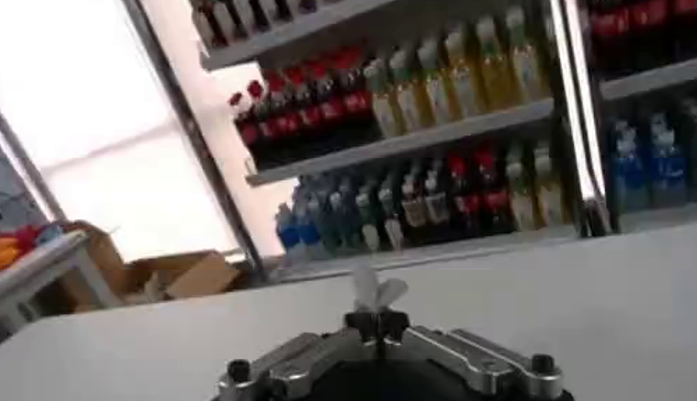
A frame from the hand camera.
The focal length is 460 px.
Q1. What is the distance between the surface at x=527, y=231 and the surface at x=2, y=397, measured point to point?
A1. around 109.1 centimetres

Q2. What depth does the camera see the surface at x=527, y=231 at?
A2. around 118.1 centimetres

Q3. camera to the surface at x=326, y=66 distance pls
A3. around 131.0 centimetres

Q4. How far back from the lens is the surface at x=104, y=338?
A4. around 58.1 centimetres

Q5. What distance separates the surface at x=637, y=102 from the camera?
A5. around 117.1 centimetres

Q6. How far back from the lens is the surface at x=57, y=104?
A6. around 242.0 centimetres

